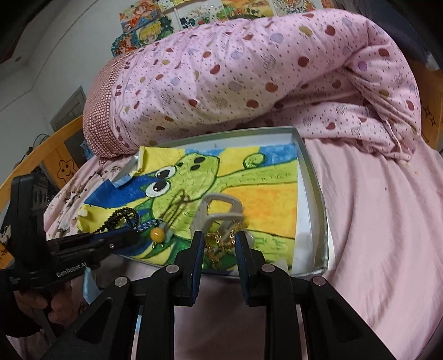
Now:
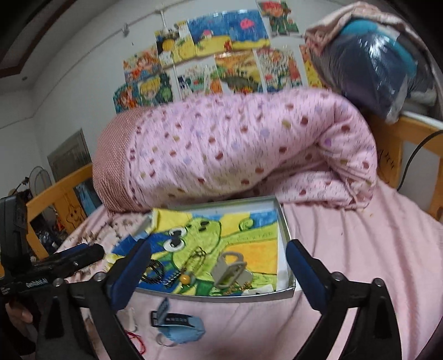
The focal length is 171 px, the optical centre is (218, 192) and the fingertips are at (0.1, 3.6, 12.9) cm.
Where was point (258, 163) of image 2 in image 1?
[269, 76]
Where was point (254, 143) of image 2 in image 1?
[262, 49]
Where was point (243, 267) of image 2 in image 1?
[239, 221]
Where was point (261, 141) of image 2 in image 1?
[272, 46]
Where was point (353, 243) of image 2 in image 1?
[401, 203]
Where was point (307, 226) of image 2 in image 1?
[339, 169]
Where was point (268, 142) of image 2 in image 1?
[283, 48]
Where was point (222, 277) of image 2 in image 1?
[206, 235]
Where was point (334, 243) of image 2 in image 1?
[377, 199]
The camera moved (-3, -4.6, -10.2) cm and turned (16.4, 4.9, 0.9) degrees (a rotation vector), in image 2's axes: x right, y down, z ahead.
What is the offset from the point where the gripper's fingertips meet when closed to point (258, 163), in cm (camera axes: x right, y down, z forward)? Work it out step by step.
Same point in image 1: (269, 76)
Lens distortion: too large to triangulate
Depth ≈ 34.8 cm
Right of the camera ≈ 8.3 cm
Down from the camera ≈ -6.2 cm
Offset = (right, down, depth) - fingertips = (8.3, -6.2, 34.8) - (0.1, 3.6, 12.9) = (8.2, -9.8, 21.9) cm
Would the fingertips close on that exact spot? no
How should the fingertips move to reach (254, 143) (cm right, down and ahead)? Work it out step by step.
Same point in image 1: (262, 49)
Lens distortion: too large to triangulate
Depth ≈ 32.9 cm
Right of the camera ≈ 7.2 cm
Down from the camera ≈ -9.9 cm
Offset = (right, down, depth) - fingertips = (7.2, -9.9, 32.9) - (0.1, 3.6, 12.9) = (7.1, -13.5, 20.0) cm
Would the fingertips close on that exact spot? no
